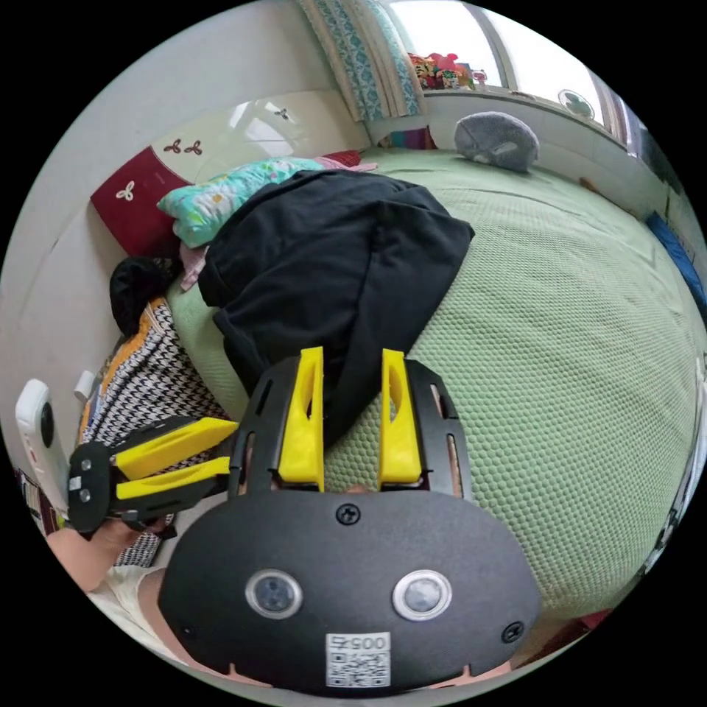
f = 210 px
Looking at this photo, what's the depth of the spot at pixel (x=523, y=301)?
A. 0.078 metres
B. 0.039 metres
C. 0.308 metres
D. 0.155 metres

D

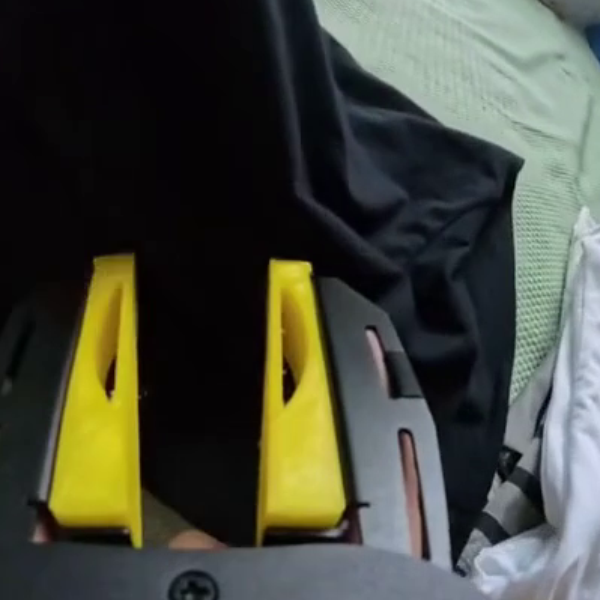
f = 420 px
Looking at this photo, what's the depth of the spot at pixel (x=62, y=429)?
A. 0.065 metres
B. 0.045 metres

A

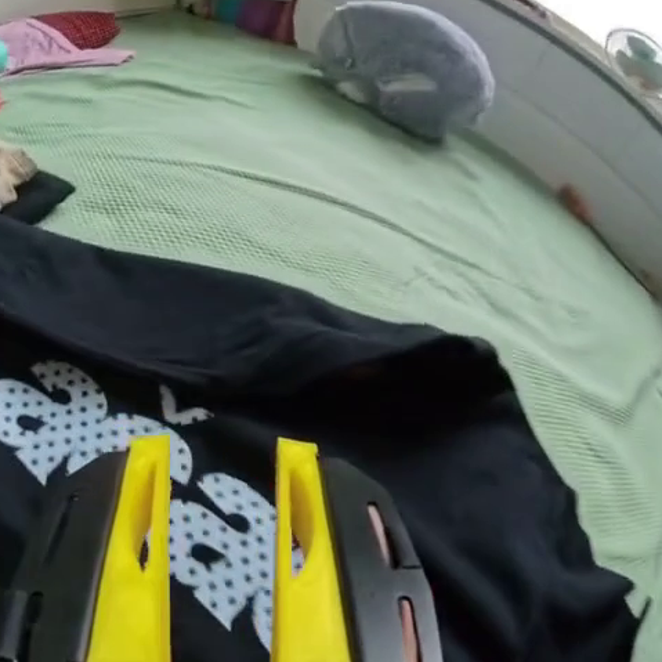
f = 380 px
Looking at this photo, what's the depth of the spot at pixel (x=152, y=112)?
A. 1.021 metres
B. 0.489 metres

B

